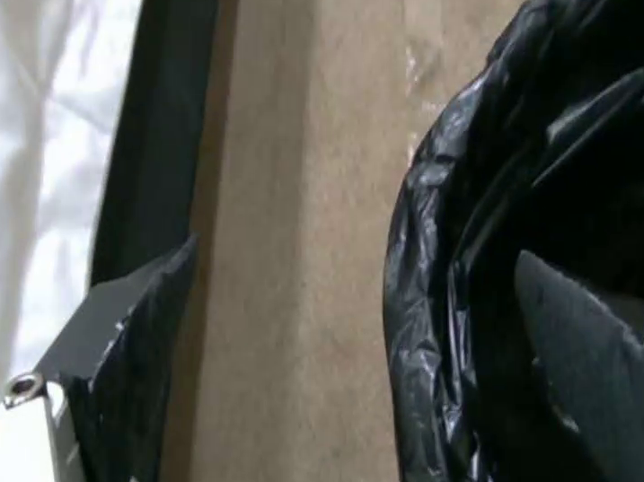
Camera-to-point (321, 218) range?
About 557 mm.
depth from camera for point (177, 136)
About 358 mm.
What's the distance to point (392, 6) from the camera position?
About 625 mm.
At what distance from the camera does point (370, 37) appear?
About 622 mm.
Find the distance between point (0, 174) and the camera.
About 167 mm.
What's the distance to point (436, 9) from the camera position?
About 594 mm.
